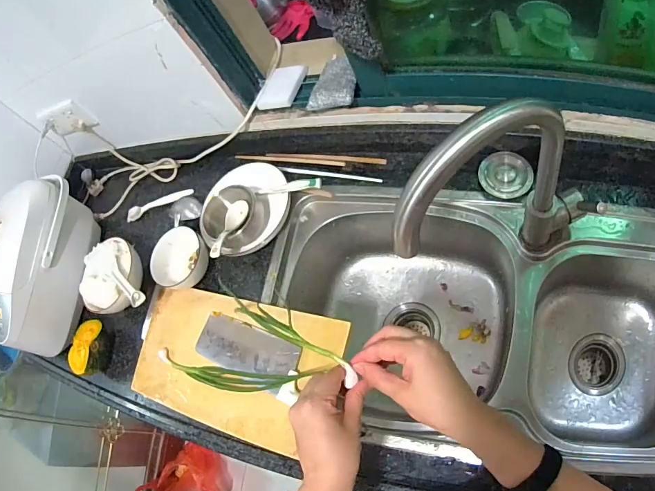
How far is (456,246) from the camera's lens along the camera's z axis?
69.7 centimetres

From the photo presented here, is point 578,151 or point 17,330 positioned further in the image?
point 17,330

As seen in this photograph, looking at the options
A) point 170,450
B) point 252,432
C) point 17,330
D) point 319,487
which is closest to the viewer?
point 319,487

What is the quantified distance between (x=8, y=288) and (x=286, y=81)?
637 mm

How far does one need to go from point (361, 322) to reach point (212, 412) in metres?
0.316

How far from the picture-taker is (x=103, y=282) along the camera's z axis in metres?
0.689

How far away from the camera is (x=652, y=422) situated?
506 mm

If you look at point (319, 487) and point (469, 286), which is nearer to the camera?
point (319, 487)

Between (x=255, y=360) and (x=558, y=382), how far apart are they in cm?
50.4

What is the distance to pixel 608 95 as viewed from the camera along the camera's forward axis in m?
0.474

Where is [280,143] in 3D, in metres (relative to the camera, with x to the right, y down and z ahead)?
(-0.084, -0.182, 0.739)

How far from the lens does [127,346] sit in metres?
0.717

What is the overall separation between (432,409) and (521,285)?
305mm

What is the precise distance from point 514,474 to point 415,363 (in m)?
0.134

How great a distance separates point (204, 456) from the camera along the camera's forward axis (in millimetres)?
1313

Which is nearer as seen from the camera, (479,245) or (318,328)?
(318,328)

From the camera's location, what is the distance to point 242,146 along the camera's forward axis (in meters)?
0.771

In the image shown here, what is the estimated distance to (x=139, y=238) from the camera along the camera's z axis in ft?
2.707

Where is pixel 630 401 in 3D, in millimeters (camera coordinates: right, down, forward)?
(512, 256, 546)

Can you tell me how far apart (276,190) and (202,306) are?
8.87 inches

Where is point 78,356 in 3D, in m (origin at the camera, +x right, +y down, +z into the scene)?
(-0.466, 0.197, 0.673)

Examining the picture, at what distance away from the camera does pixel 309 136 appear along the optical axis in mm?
708

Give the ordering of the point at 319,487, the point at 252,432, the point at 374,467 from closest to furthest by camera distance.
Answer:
the point at 319,487
the point at 374,467
the point at 252,432
